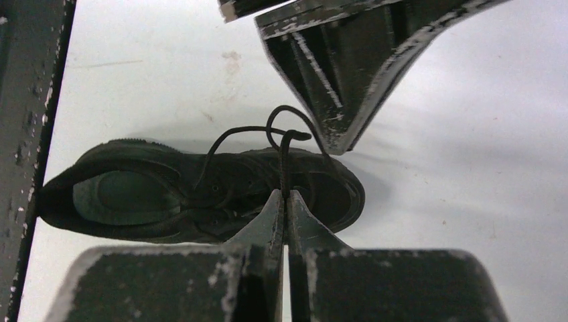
true distance the spot at pixel 539,270 to the spot at pixel 172,81: 514 millimeters.
lens-to-spot at pixel 172,81 distance: 307 millimeters.
viewer distance to the spot at pixel 250,36: 315 millimeters.
